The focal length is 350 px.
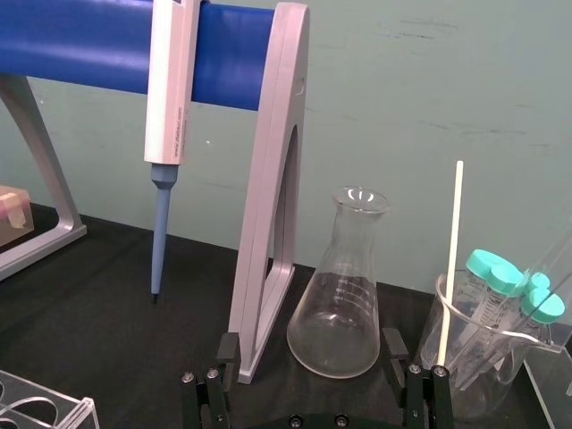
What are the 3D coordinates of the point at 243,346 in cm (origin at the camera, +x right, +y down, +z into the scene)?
(-3.6, 9.8, 27.3)

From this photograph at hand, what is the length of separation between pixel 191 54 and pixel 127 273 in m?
0.263

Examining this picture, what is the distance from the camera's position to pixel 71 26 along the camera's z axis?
0.859ft

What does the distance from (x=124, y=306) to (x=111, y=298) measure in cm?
1.9

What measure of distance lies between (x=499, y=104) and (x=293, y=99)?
448 mm

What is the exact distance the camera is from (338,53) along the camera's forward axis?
1.876 feet

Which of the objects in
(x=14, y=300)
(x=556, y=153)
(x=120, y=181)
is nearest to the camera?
(x=14, y=300)

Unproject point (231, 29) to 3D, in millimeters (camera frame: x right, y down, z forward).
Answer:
(-39, -130, 239)

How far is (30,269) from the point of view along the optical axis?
38.2 centimetres

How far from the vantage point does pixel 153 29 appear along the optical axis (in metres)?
0.219

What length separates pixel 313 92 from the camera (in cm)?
60.8

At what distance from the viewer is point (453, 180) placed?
23.83 inches

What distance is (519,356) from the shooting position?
0.799ft

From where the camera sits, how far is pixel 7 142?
843 millimetres

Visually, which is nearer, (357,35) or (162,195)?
(162,195)

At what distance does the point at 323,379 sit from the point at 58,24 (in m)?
0.349

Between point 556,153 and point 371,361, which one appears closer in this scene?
point 371,361

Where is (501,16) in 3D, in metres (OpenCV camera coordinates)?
(0.303, -0.291, 0.497)

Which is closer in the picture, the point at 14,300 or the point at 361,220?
the point at 361,220

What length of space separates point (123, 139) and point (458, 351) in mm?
742

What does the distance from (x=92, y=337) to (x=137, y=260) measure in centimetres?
12.5

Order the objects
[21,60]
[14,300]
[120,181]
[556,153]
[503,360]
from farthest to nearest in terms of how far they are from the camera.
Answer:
[120,181] → [556,153] → [14,300] → [21,60] → [503,360]

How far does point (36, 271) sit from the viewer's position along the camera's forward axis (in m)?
0.380
